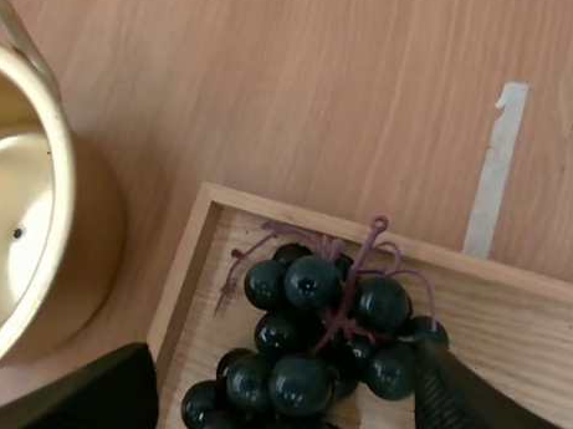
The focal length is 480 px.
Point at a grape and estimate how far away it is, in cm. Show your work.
Pixel: (306, 368)
Opposite edges: (269, 386), (333, 386)
Apparent size = 333 - 269 = 64 px
Real size ≈ 2.2 cm
Depth = focal length * real size / apparent size = 480 * 2.2 / 64 = 16.5 cm
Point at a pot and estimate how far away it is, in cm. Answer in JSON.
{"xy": [0, 254], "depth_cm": 26.6}
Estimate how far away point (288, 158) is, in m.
0.249
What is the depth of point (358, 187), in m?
0.240
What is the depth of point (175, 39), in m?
0.273
